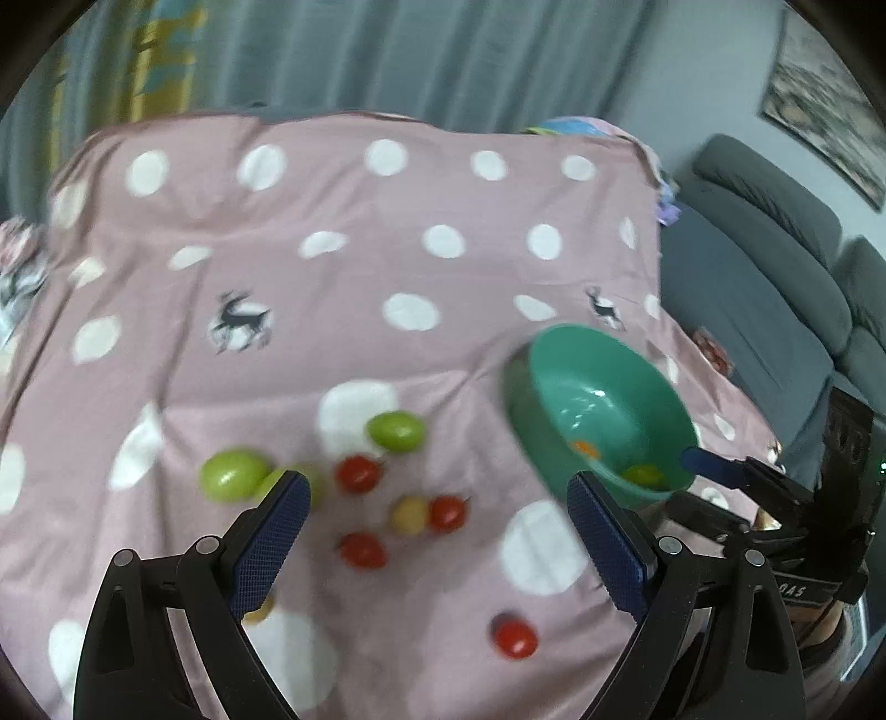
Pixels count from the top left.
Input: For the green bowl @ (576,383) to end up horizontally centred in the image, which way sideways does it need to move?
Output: Left.
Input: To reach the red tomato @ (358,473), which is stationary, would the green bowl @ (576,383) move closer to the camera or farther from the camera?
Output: Closer.
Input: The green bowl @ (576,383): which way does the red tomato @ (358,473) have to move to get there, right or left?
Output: Right.
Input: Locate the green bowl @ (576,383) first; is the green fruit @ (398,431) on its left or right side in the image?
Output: Left.
